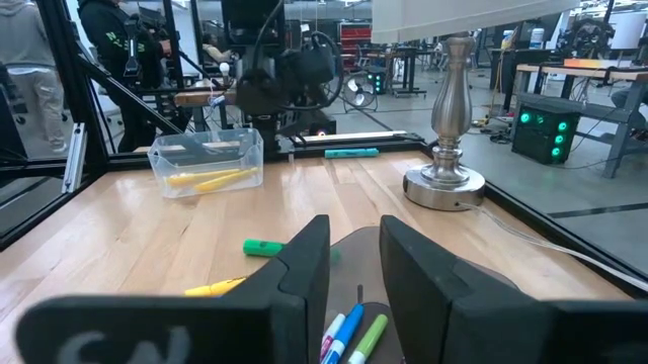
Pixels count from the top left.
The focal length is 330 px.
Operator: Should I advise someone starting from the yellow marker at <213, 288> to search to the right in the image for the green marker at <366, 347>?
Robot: yes
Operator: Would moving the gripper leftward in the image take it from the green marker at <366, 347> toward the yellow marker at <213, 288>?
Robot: yes
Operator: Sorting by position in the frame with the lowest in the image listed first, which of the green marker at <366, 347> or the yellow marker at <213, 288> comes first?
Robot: the green marker
